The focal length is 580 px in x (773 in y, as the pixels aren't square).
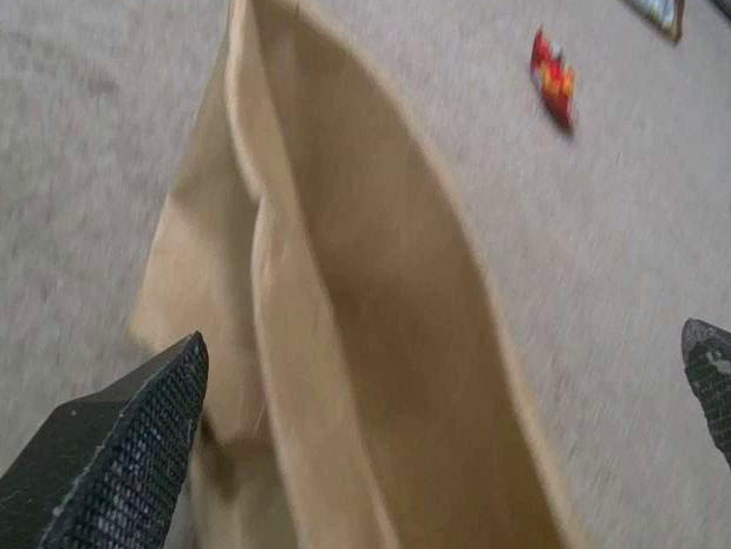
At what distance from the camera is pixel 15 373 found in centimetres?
15.0

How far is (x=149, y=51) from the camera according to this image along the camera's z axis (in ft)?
0.761

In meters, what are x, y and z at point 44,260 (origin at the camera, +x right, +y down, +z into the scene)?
(-0.091, -0.003, 0.169)

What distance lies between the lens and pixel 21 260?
166 millimetres

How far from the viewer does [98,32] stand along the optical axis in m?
0.225

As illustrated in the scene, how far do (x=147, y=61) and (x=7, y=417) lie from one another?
121 millimetres

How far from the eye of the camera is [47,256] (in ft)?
0.558

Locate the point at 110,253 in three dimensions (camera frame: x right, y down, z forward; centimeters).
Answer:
(-7.8, -0.4, 18.0)

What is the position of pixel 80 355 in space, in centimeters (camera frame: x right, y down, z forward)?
(-7.8, 1.7, 16.0)

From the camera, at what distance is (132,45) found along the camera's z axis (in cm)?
23.0

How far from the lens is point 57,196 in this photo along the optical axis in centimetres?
18.1

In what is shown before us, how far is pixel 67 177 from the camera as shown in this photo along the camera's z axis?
18.6cm

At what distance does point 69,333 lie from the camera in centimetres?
16.2
